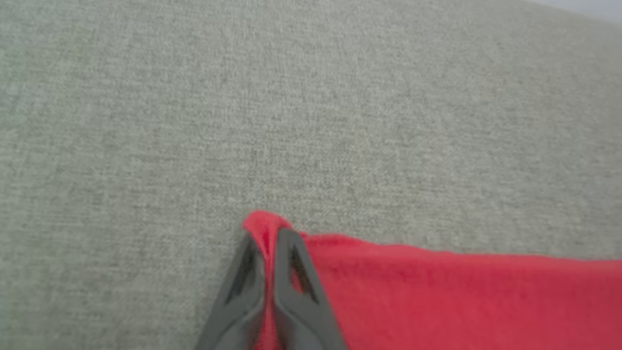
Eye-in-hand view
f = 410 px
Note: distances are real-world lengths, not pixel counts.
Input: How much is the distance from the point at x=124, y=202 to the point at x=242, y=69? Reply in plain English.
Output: I get 5.5cm.
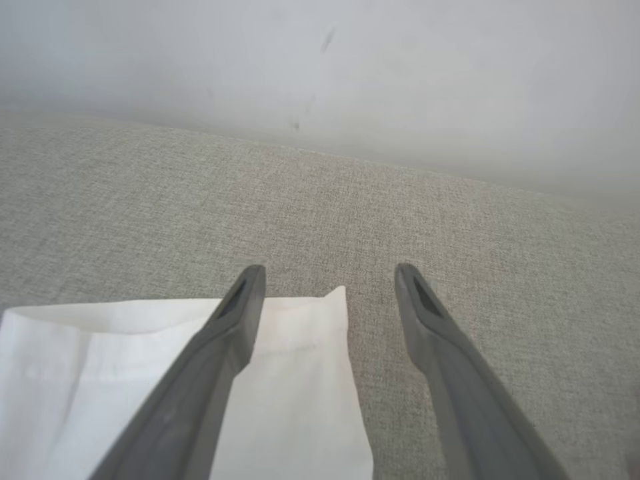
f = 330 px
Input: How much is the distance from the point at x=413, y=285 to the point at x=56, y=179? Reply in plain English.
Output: I get 19.3cm.
